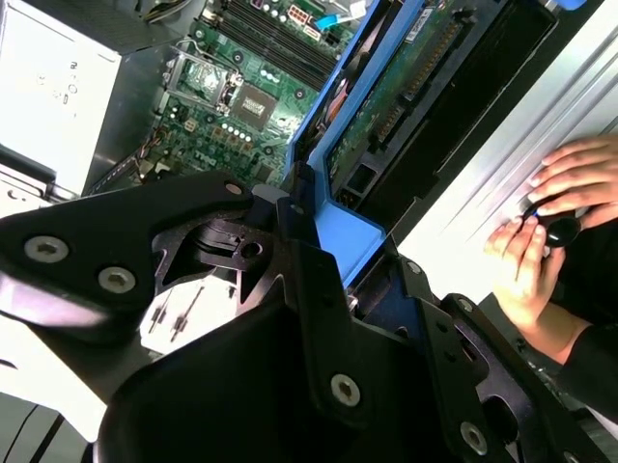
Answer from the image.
[INFO] camera range to point column 132, row 333: 3 inches
[INFO] farther from camera (point column 219, row 298 vs point column 553, row 194): Point column 219, row 298
[INFO] point column 453, row 362 depth from viewpoint: 3 inches
[INFO] point column 265, row 365 depth (from camera): 3 inches
